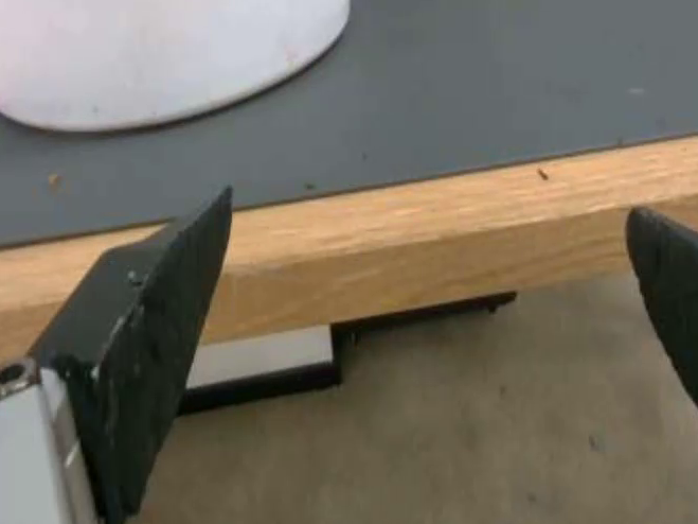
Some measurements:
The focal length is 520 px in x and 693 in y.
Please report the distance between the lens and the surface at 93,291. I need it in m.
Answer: 0.09
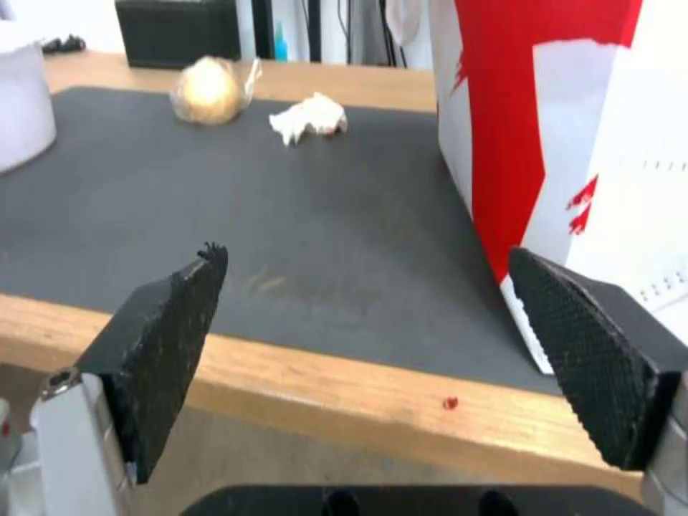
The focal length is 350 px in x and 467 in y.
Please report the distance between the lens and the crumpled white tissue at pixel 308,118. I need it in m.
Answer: 0.46
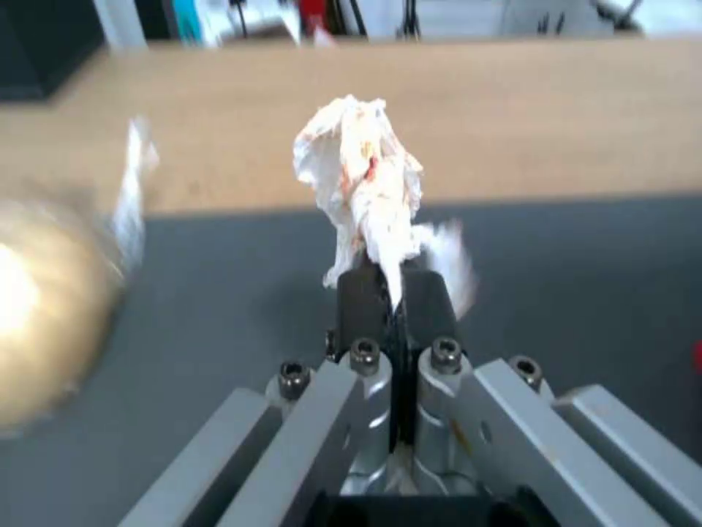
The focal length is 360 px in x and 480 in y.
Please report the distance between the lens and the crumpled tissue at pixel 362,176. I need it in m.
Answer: 0.14
